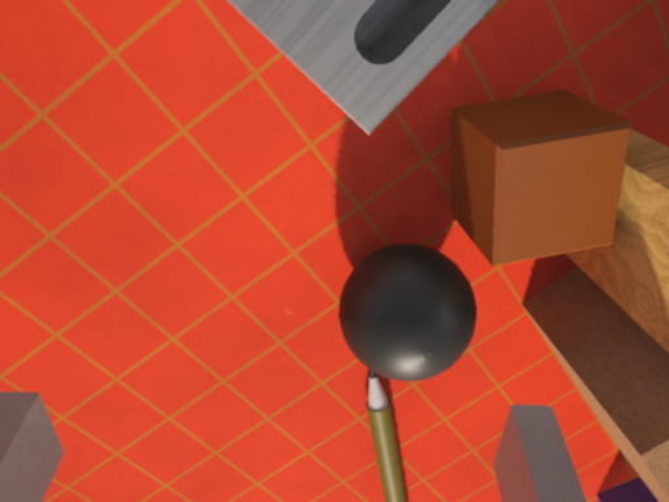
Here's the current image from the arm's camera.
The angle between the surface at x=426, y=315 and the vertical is 56°.
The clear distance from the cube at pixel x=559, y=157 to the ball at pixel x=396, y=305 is 0.008m.
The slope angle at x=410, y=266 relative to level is 75°.
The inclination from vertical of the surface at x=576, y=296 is 0°.
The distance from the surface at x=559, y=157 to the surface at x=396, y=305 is 0.057m.
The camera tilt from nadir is 31°.
